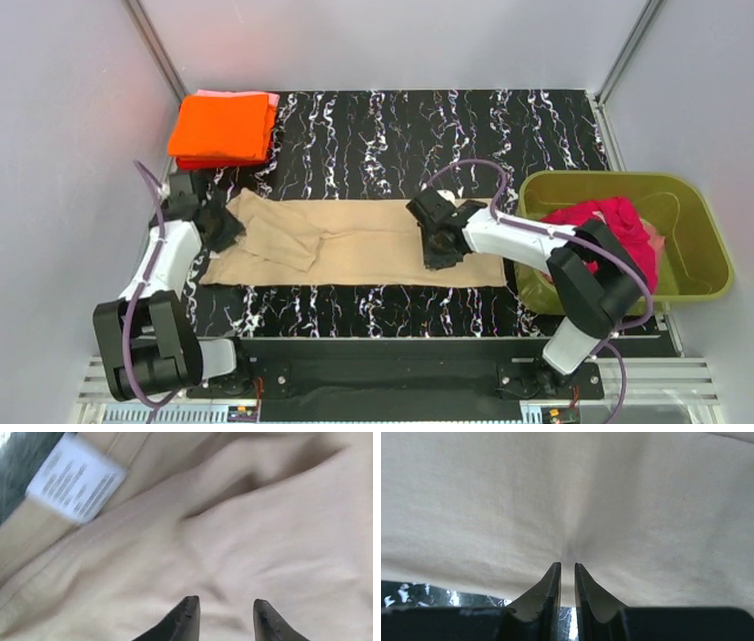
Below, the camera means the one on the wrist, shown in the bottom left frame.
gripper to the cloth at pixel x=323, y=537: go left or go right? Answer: Right
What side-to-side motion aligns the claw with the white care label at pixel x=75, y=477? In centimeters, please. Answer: Left by 6.5 centimeters
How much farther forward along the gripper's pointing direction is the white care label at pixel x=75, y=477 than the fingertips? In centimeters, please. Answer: About 4.5 centimeters
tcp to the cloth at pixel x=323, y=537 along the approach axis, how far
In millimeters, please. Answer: About 59 millimeters
